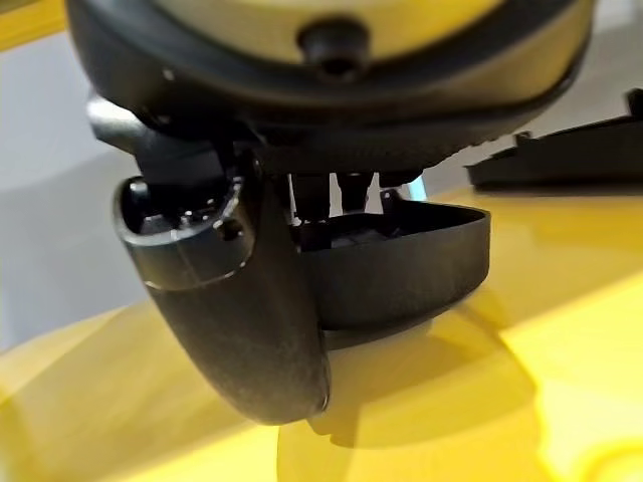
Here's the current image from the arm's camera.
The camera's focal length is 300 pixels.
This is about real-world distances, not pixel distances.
How far off is the spot at (626,307) from the spot at (442,449)?
8.6 cm.
Depth of the spot at (626,307) from the viewer?
10.5 cm.
Does the spot at (528,433) lie farther from the camera than the spot at (434,330)?
No.
What distance separates the spot at (442,449) from the camera?
7.9 cm.
depth from camera for the spot at (395,354)
12.2 cm.
